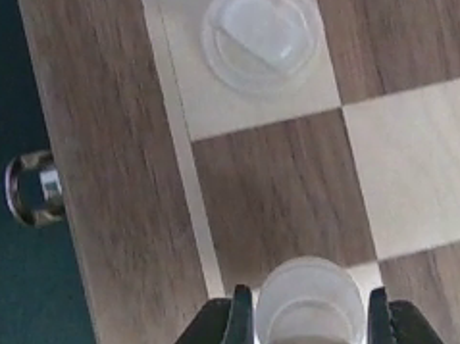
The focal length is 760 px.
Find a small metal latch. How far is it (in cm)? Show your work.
Pixel: (39, 162)
Endpoints: (25, 153), (40, 225)
Span in the image = √((40 - 25)² + (225 - 153)²) = 74 px
Real span ≈ 1.5 cm
Depth = focal length × real span / span in the image = 760 × 1.5 / 74 = 15.4 cm
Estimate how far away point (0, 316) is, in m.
0.164
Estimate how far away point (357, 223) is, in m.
0.145
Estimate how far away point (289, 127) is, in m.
0.145
